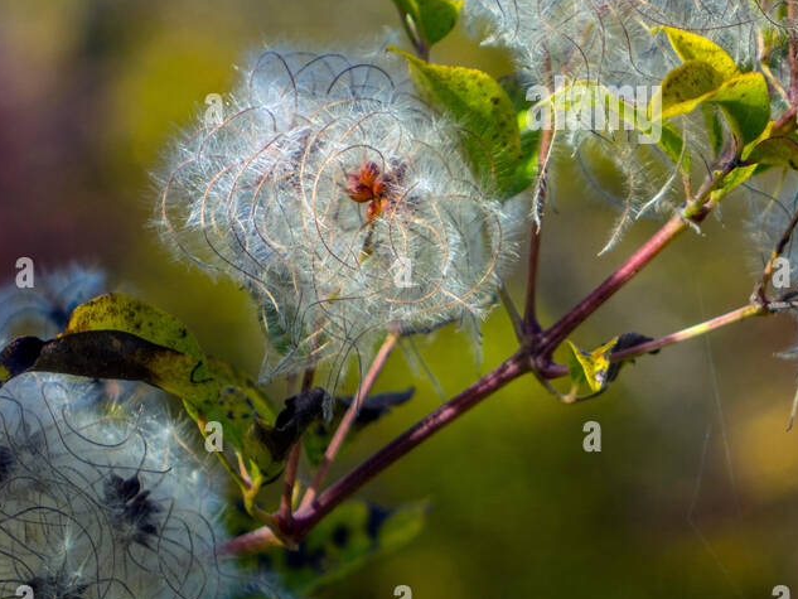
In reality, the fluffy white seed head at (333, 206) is 4.4 cm wide.
